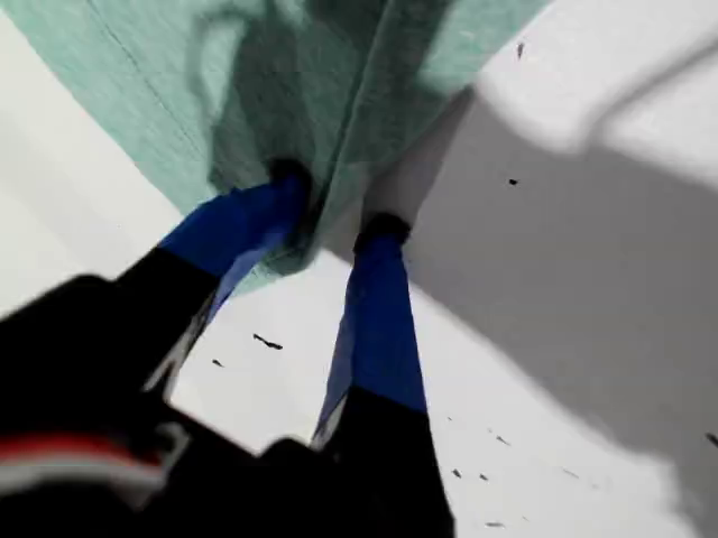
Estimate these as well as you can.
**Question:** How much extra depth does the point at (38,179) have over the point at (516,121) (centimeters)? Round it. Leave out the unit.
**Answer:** 8

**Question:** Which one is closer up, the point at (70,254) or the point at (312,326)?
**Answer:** point at (312,326)

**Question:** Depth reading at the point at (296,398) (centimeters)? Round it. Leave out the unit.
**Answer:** 21

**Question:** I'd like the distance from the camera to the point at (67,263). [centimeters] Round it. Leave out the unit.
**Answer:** 22

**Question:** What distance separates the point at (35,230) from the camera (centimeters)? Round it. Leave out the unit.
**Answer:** 21

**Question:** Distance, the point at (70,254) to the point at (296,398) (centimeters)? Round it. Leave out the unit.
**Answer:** 10

